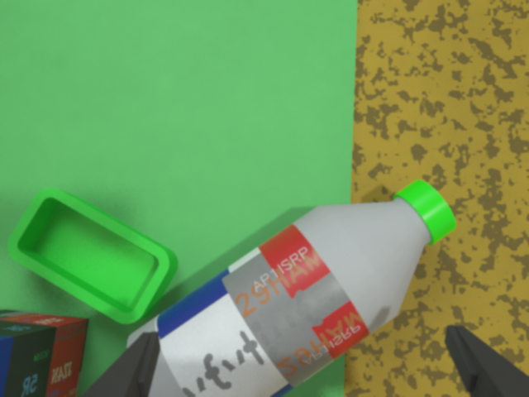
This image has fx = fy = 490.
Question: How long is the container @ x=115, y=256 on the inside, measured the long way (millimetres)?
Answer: 71 millimetres

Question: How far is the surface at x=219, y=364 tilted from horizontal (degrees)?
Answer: 3°

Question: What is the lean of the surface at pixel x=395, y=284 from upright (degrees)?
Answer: 43°

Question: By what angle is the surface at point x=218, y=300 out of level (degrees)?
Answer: 41°

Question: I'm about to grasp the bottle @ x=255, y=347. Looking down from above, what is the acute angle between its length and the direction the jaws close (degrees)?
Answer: 33°

